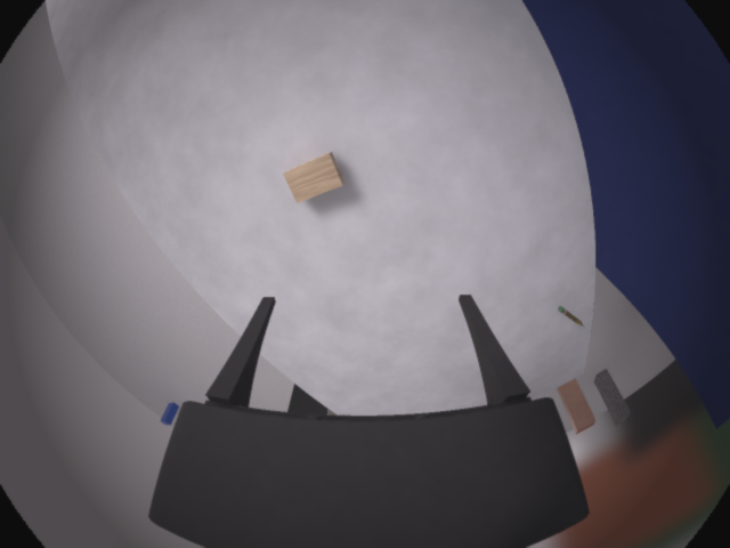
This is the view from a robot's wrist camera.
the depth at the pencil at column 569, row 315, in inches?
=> 12.1 in.
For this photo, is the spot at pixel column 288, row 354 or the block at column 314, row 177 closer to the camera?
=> The block at column 314, row 177.
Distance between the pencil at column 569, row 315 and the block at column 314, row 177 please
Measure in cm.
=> 39.5 cm.
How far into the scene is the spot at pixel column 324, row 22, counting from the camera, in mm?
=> 151 mm.
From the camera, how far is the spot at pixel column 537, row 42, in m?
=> 0.141 m.
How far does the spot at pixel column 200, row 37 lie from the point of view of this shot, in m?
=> 0.146 m.
